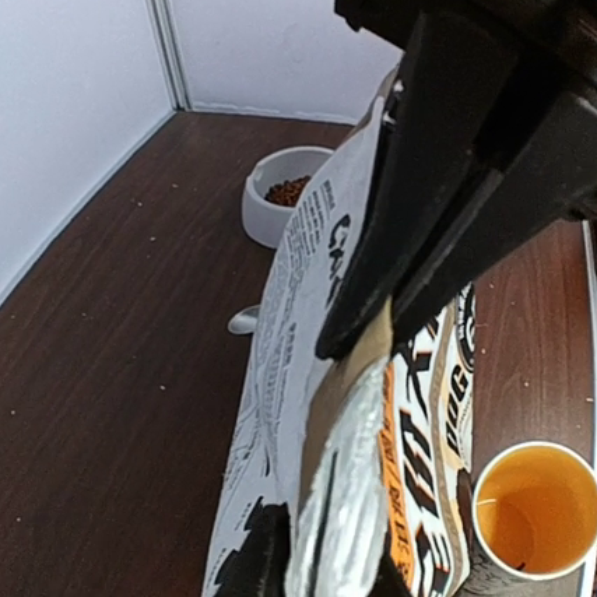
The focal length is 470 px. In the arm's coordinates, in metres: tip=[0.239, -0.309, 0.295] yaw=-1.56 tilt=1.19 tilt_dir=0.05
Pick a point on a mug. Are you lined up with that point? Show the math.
Mug: at (543, 515)
Where the gripper would land, going straight down: (313, 525)
Offset right in the picture ≈ 0.153 m
Offset up in the picture ≈ 0.052 m
Picture right, in the arm's axes = (cos(yaw), sin(yaw)) = (cos(-1.56), sin(-1.56)) = (0.011, -1.000)
Picture up, in the arm's axes = (-sin(yaw), cos(yaw)) = (1.000, 0.011)
Move = offset right × picture right + offset up × picture up = 0.153 × (0.011, -1.000) + 0.052 × (1.000, 0.011) = (0.054, -0.152) m
New position = tip + move = (0.239, -0.309) + (0.054, -0.152) = (0.293, -0.461) m
Distance to move = √(0.054² + (-0.152)²) = 0.161 m
Lined up (within 0.02 m)? 0.161 ≥ 0.02, so no
